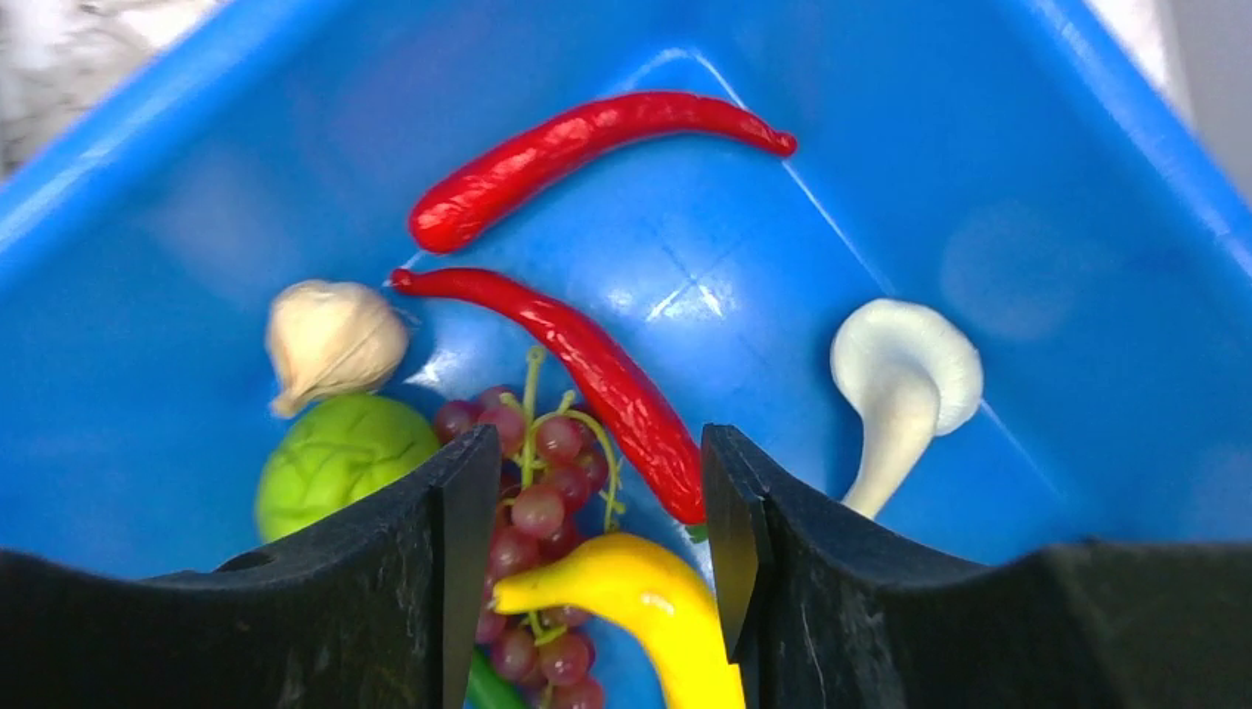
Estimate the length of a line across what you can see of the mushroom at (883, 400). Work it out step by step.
Actual size ≈ 5.2 cm
Endpoints: (831, 350), (930, 444)
Size in pixels = √((930 - 831)² + (444 - 350)²) = 137 px
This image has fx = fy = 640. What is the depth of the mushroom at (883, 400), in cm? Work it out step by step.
Depth = focal length · actual size / size in pixels = 640 · 5.2 / 137 = 24.3 cm
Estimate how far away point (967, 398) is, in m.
0.254
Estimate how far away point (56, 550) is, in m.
0.167
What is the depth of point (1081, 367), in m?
0.225
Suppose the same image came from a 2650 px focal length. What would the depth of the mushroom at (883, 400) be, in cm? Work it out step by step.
Depth = focal length · actual size / size in pixels = 2650 · 5.2 / 137 = 100.6 cm
